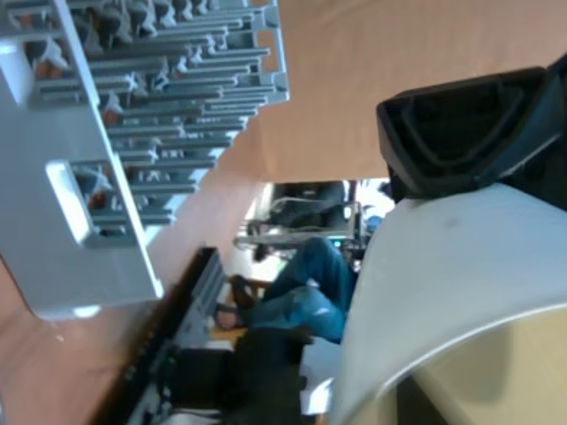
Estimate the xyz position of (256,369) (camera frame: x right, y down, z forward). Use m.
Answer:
(-0.025, 0.149, 0.447)

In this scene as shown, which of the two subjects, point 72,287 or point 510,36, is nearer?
point 72,287

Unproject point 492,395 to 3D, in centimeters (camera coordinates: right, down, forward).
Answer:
(5.7, 5.0, 12.0)

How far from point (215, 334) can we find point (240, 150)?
1.154 feet

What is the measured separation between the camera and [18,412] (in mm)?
350

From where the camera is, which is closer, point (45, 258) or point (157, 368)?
point (45, 258)

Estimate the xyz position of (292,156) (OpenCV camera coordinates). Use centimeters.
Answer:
(2.1, -11.2, 94.2)

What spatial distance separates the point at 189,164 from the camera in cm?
44.2

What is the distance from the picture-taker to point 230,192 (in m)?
0.782

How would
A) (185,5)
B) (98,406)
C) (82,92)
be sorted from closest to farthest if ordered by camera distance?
(82,92) → (98,406) → (185,5)

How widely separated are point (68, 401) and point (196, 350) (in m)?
0.128

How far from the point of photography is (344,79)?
33.54 inches

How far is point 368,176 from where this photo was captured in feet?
3.070

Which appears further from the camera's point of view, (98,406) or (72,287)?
(98,406)

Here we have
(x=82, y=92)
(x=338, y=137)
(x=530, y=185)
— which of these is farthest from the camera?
(x=338, y=137)

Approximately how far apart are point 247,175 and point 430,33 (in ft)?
1.338

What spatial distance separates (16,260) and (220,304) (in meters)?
0.344

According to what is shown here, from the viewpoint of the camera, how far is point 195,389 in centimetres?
47.4

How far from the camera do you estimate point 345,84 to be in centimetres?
85.6

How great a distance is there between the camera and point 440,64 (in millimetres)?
804

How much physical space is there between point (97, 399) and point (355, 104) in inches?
25.36

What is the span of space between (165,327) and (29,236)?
0.239 meters

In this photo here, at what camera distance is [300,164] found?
3.109 feet
